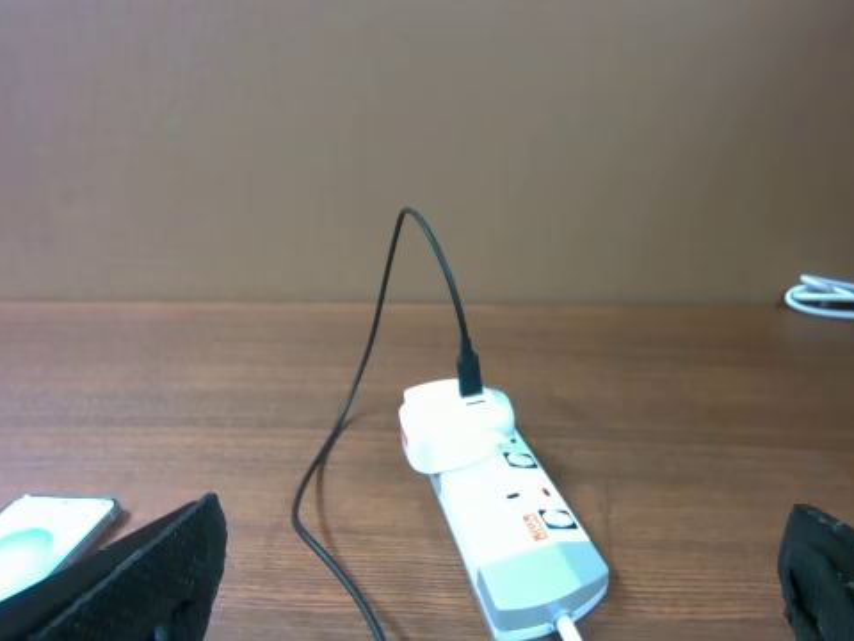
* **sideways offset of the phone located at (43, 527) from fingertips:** 27 centimeters left
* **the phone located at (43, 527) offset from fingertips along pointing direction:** 18 centimeters
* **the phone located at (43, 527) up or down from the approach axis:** down
